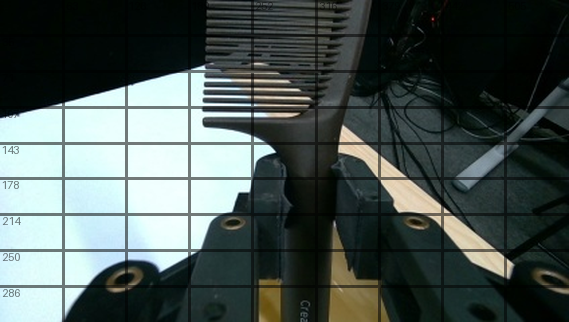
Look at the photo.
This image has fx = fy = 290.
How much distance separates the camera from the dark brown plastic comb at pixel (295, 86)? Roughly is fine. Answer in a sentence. Its depth is about 9 centimetres.
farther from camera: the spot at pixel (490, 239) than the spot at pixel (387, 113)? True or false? False
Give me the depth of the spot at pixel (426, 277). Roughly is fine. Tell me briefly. Estimated at 5 centimetres.
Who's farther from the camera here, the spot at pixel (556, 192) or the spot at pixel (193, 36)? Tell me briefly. Looks like the spot at pixel (556, 192).
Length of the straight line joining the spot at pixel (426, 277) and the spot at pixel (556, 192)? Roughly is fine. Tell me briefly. Approximately 169 centimetres.
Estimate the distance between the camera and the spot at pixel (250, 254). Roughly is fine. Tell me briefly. Approximately 6 centimetres.
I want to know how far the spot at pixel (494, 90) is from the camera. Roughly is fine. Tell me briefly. Depth: 159 centimetres.
